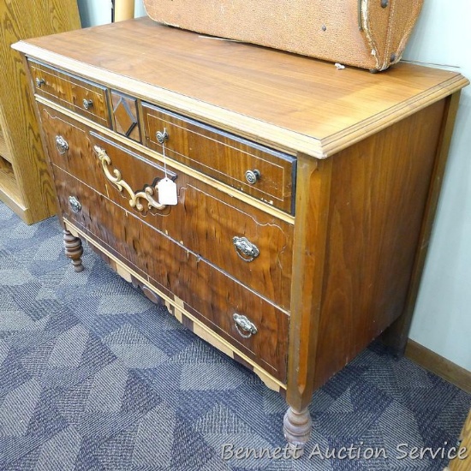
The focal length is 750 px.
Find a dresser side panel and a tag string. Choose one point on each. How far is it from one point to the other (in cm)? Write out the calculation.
Dresser side panel: pixel (373, 234), depth ≈ 180.4 cm
Tag string: pixel (164, 153), depth ≈ 185.8 cm
Offset across the image ≈ 54.3 cm
Depth offset = 185.8 - 180.4 = 5.4 cm
Straight-line distance = √(offset across the image² + depth offset²) = √(54.3² + 5.4²) = 54.6 cm
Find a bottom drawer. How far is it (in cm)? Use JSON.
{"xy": [181, 276], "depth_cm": 206.1}
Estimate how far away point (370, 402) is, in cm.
213.9
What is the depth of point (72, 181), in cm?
235.2
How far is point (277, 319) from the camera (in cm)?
181.9
